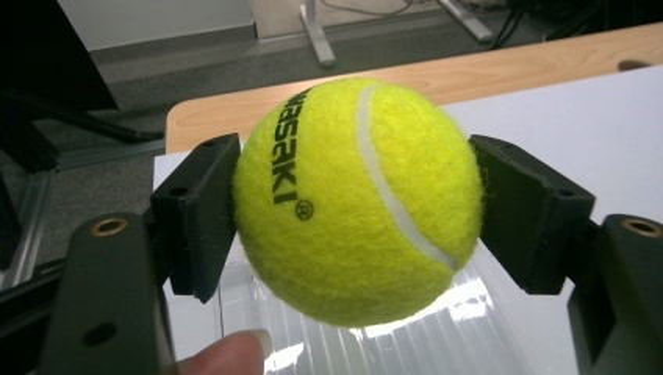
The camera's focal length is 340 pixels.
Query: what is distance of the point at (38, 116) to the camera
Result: 40.2 inches
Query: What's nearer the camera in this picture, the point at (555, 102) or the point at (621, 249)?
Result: the point at (621, 249)
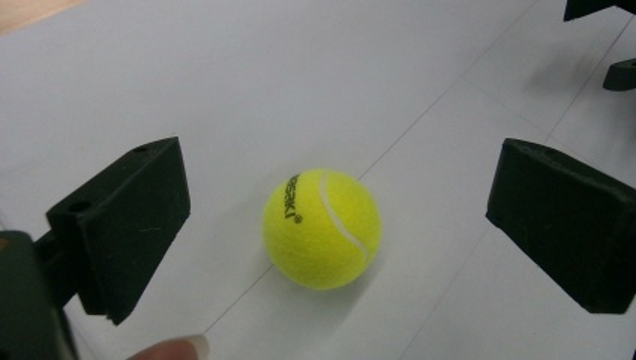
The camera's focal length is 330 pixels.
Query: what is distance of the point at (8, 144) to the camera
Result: 8.8 inches
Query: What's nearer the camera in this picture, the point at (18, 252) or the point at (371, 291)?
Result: the point at (18, 252)
